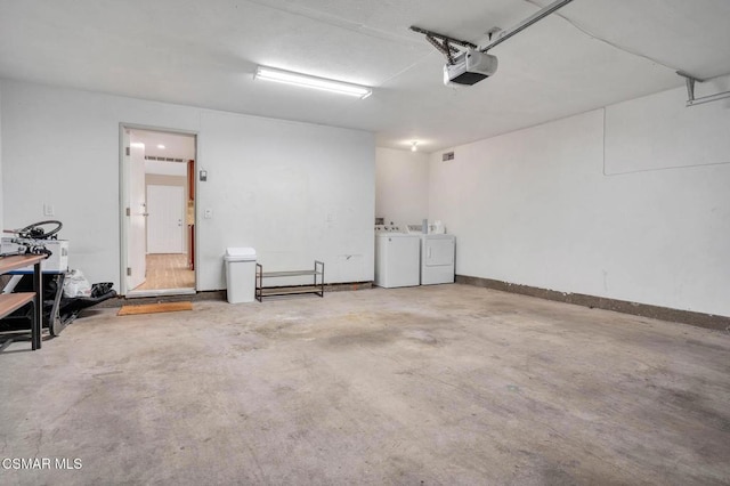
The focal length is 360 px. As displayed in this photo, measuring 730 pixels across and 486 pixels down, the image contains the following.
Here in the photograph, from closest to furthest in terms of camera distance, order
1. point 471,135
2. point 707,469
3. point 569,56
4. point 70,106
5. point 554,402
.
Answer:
point 707,469 → point 554,402 → point 569,56 → point 70,106 → point 471,135

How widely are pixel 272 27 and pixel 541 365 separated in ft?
11.0

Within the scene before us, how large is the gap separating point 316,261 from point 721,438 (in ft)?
15.1

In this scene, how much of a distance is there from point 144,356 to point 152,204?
9136 mm

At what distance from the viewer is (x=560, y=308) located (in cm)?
471

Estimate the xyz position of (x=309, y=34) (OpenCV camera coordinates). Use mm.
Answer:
(-457, -1719, 2994)

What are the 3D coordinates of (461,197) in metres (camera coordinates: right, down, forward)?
(1.82, -0.85, 6.86)

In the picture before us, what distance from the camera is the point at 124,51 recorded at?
3.30 metres

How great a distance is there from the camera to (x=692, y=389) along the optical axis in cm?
232

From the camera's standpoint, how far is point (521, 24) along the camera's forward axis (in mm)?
2670

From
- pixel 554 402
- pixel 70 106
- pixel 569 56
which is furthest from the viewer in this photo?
pixel 70 106

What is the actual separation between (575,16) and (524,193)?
3318 mm

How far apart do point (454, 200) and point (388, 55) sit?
4.09m

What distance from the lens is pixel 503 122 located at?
539 cm

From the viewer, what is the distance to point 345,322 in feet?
12.9

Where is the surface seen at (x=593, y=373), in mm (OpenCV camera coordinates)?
(1619, 924, 2566)

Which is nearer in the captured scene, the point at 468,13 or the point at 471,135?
the point at 468,13

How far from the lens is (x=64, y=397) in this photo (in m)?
2.10

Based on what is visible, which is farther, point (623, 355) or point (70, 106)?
point (70, 106)

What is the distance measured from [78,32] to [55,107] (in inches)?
68.4

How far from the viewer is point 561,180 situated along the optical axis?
5.18 m

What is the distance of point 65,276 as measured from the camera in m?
3.68
